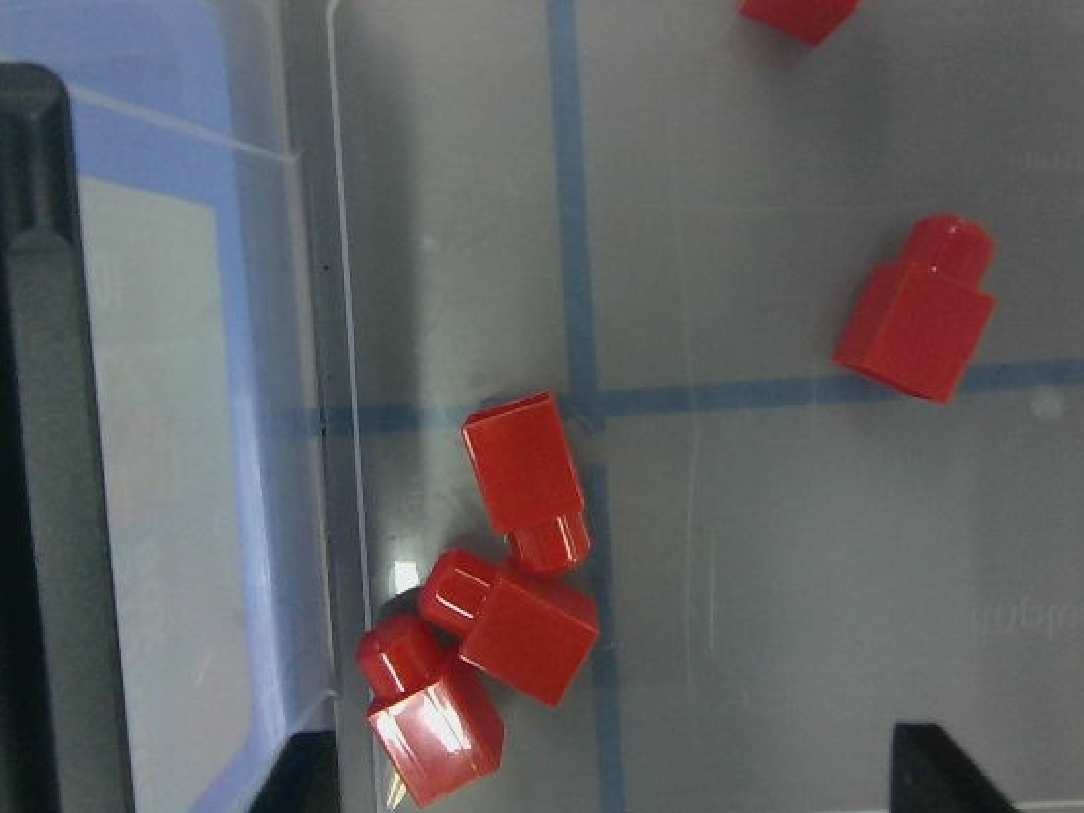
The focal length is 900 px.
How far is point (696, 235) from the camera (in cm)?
32.6
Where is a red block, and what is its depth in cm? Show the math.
Pixel: (913, 335)
Opposite edges: (889, 385), (966, 220)
Size in the image = √((966 − 889)² + (385 − 220)²) = 182 px
Actual size ≈ 5.9 cm
Depth = focal length × actual size ÷ size in the image = 900 × 5.9 ÷ 182 = 29.2 cm
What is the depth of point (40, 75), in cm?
18.4
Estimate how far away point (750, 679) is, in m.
0.345
